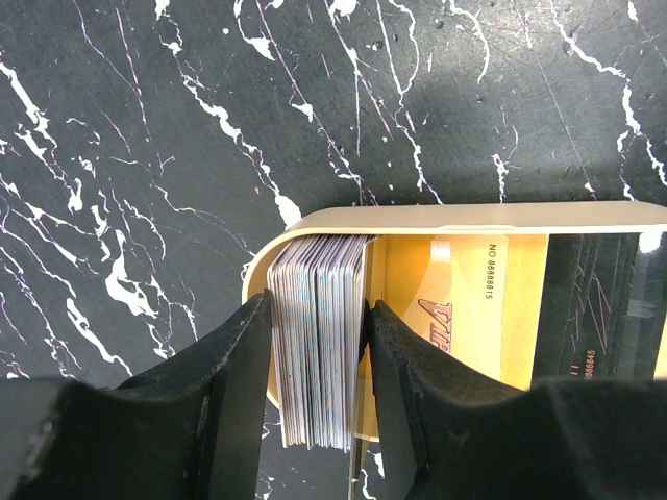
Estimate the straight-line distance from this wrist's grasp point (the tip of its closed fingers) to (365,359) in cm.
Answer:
2.7

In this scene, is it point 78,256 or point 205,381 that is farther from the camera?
point 78,256

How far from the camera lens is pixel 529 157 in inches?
6.65

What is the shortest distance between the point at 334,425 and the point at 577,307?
0.408ft

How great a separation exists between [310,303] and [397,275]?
0.224 ft

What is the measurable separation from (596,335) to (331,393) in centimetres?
13.2

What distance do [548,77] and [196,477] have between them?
0.176 m

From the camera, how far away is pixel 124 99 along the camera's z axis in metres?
0.211

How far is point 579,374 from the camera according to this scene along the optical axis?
0.635ft

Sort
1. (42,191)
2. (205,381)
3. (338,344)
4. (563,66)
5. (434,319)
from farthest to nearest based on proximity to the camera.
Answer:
(42,191), (434,319), (563,66), (338,344), (205,381)

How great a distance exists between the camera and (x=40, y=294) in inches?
11.05

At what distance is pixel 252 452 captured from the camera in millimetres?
102

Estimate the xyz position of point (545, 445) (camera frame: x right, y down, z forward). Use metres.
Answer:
(0.019, 0.016, 0.034)

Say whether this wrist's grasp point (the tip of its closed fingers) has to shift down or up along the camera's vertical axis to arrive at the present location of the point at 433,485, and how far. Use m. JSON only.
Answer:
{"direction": "down", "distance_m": 0.019}

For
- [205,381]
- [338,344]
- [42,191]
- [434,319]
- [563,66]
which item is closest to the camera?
[205,381]

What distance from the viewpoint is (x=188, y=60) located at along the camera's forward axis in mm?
194

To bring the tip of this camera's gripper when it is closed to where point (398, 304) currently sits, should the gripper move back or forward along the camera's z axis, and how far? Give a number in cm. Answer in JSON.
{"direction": "forward", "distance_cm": 4.2}

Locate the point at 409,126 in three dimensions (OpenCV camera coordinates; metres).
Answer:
(0.036, -0.055, 0.178)

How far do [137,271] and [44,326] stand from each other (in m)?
0.106

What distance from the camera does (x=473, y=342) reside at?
183 mm

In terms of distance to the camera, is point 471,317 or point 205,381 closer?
point 205,381

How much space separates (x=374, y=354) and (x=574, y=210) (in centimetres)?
9.4

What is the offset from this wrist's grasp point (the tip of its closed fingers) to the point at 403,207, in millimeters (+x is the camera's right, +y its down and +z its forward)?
(34, -38, 21)

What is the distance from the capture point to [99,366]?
0.289 metres

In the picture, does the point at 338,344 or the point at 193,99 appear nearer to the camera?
the point at 338,344

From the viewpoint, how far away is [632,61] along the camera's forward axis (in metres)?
0.149

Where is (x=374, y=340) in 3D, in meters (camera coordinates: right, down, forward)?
(0.014, 0.025, 0.118)
